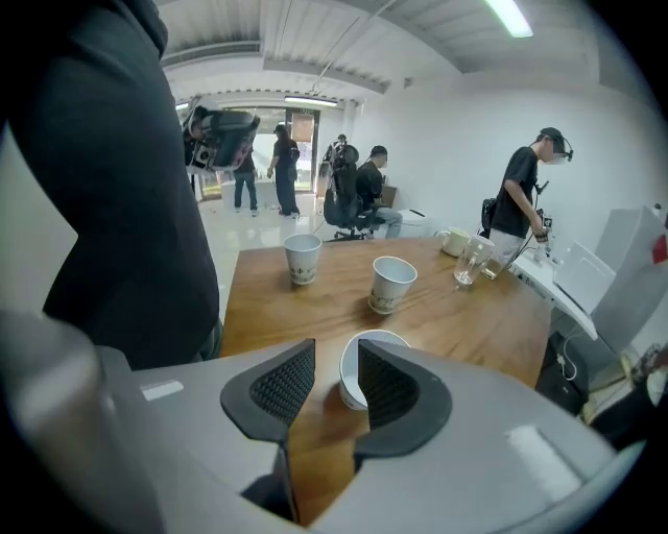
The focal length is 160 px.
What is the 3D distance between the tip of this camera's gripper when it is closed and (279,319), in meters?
0.167

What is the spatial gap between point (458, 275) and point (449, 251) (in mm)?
171

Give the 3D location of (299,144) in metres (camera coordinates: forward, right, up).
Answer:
(3.865, -1.050, 3.395)

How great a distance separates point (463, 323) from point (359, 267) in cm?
26.8

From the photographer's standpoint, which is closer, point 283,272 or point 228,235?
point 283,272

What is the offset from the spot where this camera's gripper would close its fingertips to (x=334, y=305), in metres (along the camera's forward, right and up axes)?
(0.176, 0.005, -0.026)

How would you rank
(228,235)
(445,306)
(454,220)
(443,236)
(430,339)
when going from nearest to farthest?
(430,339) < (445,306) < (443,236) < (454,220) < (228,235)

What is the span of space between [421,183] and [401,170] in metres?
0.524

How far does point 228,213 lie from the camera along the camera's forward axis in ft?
9.382

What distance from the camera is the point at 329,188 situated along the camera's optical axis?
1552mm

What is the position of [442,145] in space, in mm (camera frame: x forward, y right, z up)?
(1645, 1482, 1628)

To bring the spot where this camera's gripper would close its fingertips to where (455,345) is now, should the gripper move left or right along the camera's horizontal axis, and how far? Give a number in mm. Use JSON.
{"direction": "right", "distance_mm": 219}

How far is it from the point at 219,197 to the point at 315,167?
3.010 m

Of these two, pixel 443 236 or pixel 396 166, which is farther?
pixel 396 166

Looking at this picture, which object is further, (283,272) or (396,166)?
(396,166)

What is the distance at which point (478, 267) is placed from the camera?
0.331 meters

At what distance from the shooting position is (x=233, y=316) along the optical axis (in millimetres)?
232

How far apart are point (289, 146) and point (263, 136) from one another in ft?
7.657

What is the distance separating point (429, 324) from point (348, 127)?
5102 millimetres

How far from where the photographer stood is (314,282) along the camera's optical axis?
0.329 m

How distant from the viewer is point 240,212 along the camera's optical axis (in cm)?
292.4

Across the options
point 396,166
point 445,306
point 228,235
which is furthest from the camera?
point 396,166

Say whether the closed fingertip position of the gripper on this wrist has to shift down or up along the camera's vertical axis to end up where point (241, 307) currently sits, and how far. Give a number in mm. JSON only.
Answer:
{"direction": "down", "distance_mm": 27}

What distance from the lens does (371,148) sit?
120.50 inches

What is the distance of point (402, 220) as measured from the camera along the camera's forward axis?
185.7 centimetres

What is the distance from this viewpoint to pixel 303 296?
0.959 ft

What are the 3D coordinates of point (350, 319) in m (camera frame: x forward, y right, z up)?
(0.260, 0.025, -0.098)
